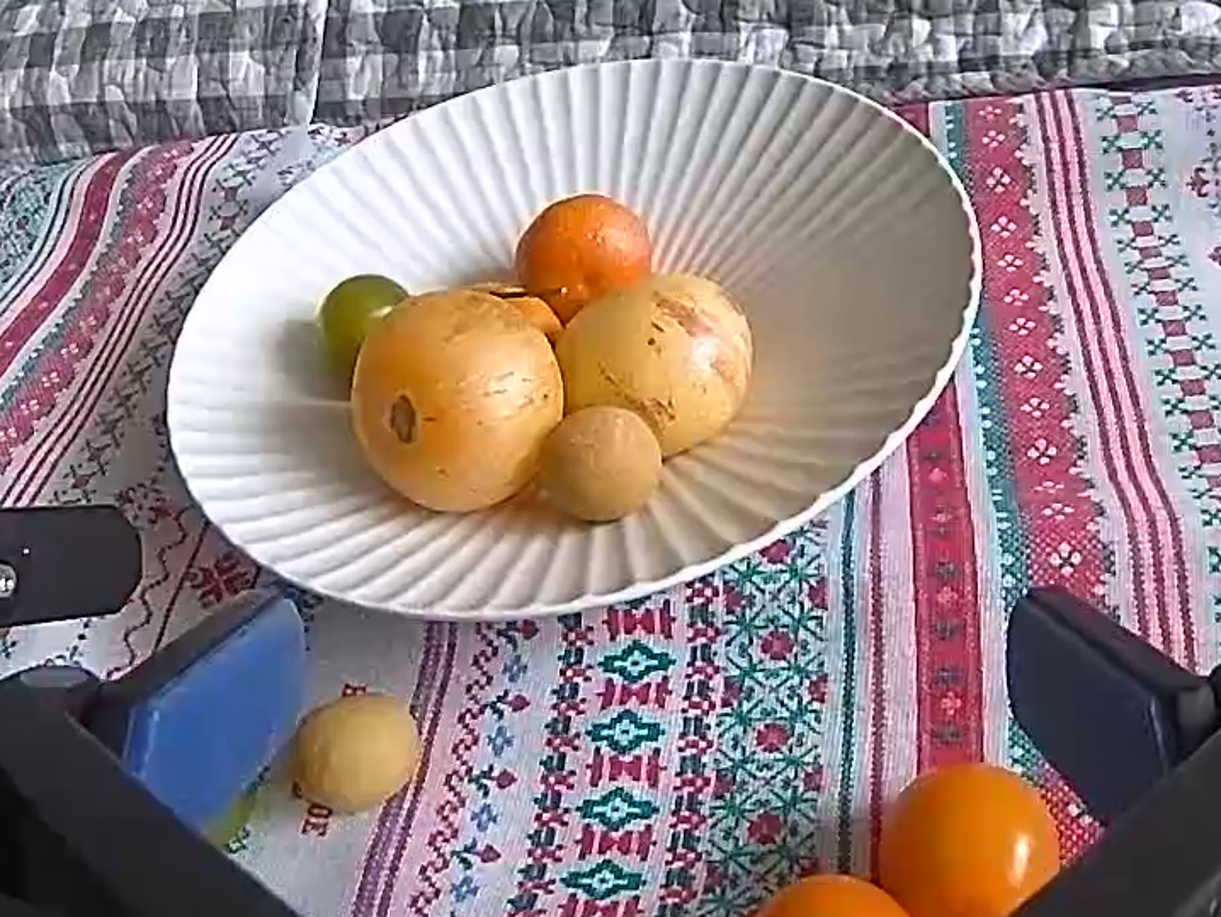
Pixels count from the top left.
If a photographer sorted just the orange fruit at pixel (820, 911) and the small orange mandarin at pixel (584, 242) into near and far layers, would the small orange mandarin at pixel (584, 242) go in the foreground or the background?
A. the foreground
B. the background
B
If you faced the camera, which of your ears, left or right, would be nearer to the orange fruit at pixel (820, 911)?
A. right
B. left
B
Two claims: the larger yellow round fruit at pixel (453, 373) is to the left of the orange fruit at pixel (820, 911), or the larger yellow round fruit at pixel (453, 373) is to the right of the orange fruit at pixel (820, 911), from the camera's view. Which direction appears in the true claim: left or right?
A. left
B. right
A
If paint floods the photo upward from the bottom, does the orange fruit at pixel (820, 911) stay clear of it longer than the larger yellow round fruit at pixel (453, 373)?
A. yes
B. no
B
